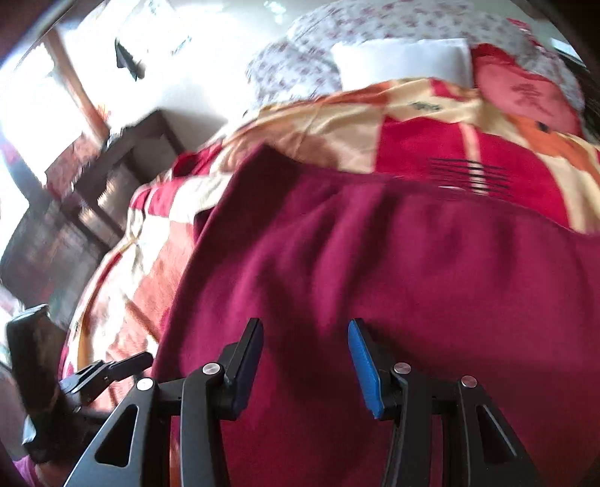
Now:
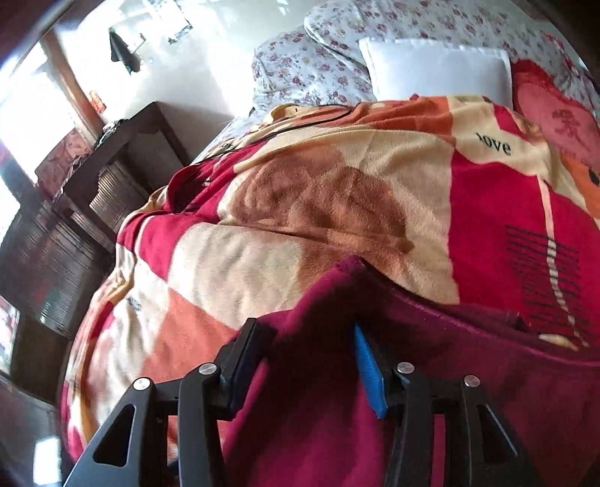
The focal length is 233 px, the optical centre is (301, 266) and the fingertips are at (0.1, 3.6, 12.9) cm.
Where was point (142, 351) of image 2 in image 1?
[142, 272]
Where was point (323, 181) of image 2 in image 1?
[280, 142]
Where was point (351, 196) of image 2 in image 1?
[298, 149]
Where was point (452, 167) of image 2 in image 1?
[380, 124]
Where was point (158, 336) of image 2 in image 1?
[157, 257]
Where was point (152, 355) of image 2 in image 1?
[149, 272]
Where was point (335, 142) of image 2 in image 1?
[291, 118]
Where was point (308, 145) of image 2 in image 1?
[272, 122]
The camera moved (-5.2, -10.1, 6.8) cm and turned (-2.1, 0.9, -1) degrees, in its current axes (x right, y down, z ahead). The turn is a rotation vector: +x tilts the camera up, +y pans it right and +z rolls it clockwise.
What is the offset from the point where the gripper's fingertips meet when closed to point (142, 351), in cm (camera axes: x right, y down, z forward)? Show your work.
In image 1: (142, 272)
Lens distortion: too large to triangulate
Depth by eye ≈ 20.4 cm
Right of the camera ≈ -17.9 cm
Down from the camera ≈ 9.7 cm
Offset = (right, down, depth) - fingertips = (-17.9, 9.7, 20.4) - (0.1, 3.6, 12.9) = (-18.0, 6.1, 7.5) cm
Would closing now pinch that exact spot? no
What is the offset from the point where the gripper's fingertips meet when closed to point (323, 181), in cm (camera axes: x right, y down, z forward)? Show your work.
In image 1: (280, 142)
Lens distortion: too large to triangulate
Depth by eye ≈ 21.6 cm
Right of the camera ≈ 2.2 cm
Down from the camera ≈ -8.3 cm
Offset = (right, down, depth) - fingertips = (2.2, -8.3, 21.6) - (0.1, 3.6, 12.9) = (2.1, -11.9, 8.7) cm
Would closing now pinch that exact spot? no
